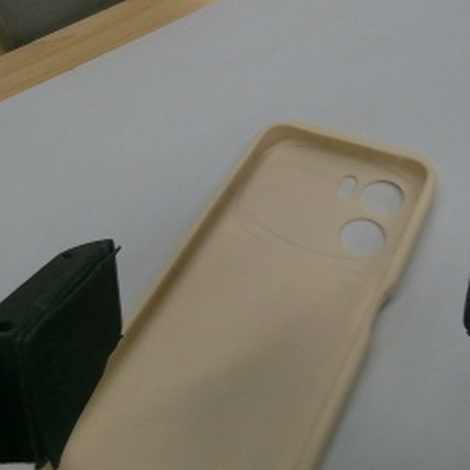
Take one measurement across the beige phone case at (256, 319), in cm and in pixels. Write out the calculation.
Actual size ≈ 8.1 cm
Opposite edges: (162, 278), (358, 363)
Apparent size = √((358 − 162)² + (363 − 278)²) = 214 px
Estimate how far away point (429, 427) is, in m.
0.131
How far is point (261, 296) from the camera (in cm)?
16.4
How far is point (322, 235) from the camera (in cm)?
17.4
